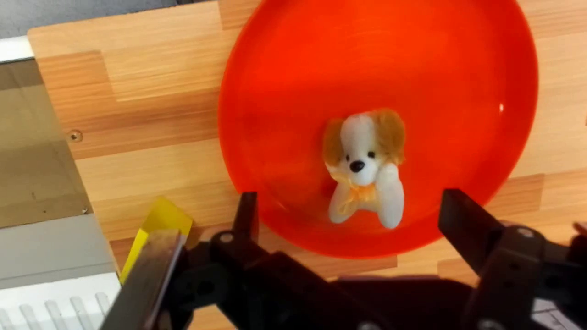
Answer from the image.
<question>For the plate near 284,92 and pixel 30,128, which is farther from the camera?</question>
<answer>Pixel 30,128 is more distant.</answer>
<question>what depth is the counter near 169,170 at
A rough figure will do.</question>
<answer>About 0.22m.</answer>
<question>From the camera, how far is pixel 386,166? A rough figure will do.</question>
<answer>The camera is 0.20m from pixel 386,166.</answer>
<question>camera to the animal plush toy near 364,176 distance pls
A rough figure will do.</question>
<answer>Approximately 0.20m.</answer>
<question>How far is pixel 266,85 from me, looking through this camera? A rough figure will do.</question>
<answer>Roughly 0.20m from the viewpoint.</answer>
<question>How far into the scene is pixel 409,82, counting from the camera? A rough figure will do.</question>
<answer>Close to 0.21m.</answer>
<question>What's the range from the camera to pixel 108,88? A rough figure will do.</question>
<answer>It's 0.20m away.</answer>
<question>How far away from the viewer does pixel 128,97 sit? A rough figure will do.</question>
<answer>0.21m from the camera.</answer>
